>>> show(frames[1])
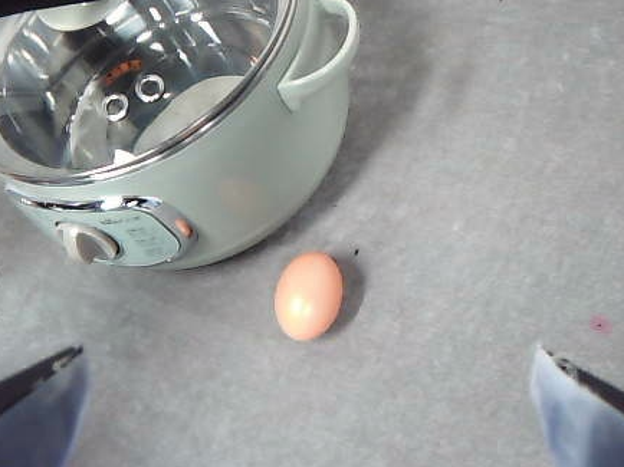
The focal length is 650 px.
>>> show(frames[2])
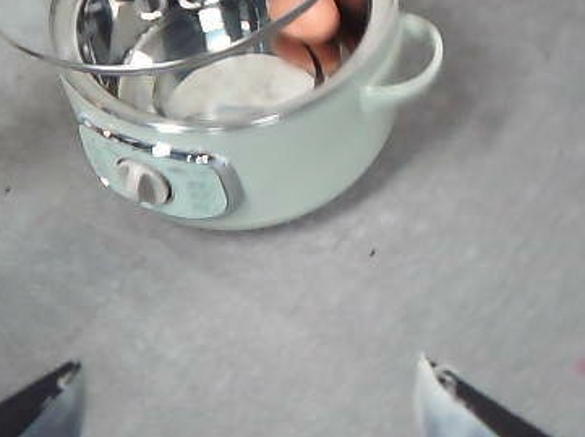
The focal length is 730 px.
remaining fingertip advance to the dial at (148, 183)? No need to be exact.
~33 cm.

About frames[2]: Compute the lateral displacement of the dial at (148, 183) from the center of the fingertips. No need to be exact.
Left by 7 cm.

